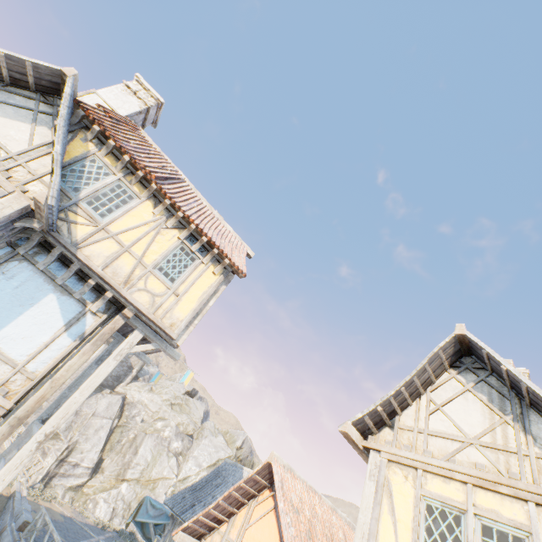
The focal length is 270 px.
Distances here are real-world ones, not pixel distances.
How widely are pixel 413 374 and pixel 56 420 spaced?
8120 millimetres

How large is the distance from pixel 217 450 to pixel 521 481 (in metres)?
37.8

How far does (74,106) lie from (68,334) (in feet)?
20.0

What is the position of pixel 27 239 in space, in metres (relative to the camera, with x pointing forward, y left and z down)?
(6.55, 5.89, -0.77)

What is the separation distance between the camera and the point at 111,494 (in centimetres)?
2841

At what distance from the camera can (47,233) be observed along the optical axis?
6.38 m

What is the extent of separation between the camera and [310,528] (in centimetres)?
815

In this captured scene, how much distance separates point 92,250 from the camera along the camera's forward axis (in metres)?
6.85

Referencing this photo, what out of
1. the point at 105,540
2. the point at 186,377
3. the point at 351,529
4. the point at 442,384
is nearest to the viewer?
the point at 442,384

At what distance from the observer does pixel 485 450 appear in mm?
5430

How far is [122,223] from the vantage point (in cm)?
751

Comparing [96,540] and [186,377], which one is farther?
[96,540]

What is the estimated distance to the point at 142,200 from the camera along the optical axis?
8031mm

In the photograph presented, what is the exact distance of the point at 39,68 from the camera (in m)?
6.46

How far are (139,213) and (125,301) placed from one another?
260 centimetres

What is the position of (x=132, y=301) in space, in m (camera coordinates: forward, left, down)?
(7.05, 3.60, 0.80)

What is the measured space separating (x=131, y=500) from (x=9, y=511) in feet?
65.5

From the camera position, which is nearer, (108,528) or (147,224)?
(147,224)

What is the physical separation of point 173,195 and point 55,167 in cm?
368

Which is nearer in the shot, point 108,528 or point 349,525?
point 349,525

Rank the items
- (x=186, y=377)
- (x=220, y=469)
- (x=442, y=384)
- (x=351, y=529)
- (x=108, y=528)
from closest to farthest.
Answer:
(x=442, y=384)
(x=186, y=377)
(x=351, y=529)
(x=220, y=469)
(x=108, y=528)

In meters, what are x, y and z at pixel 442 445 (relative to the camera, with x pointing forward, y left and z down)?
(5.86, -3.71, 3.78)

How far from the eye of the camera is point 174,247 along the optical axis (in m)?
8.25
